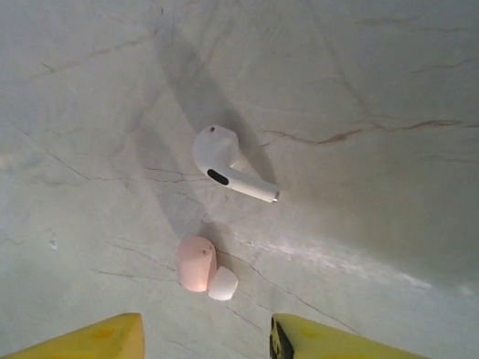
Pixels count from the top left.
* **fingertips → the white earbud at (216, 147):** 5.6 cm
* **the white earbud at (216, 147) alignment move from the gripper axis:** right: 0.3 cm and up: 3.6 cm
